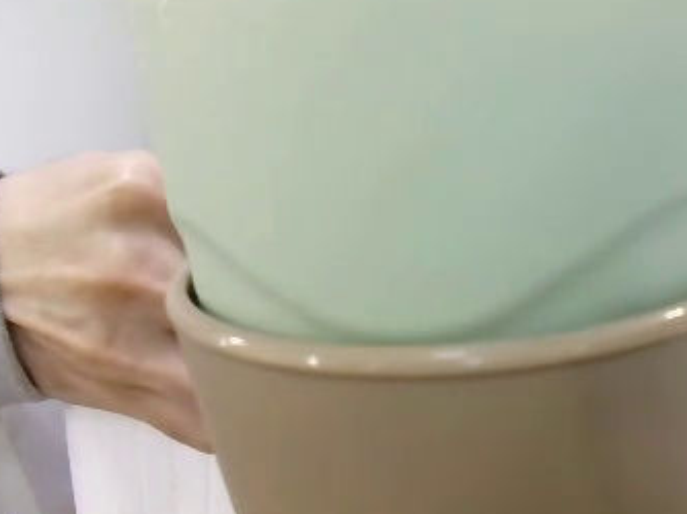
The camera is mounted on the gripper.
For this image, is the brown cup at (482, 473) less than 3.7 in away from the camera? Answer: Yep
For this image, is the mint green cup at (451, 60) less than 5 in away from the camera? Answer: Yep
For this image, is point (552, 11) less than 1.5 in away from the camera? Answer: Nope
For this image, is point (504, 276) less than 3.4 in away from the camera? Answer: Yep
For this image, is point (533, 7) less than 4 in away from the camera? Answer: Yep
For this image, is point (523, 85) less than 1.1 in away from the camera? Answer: Nope
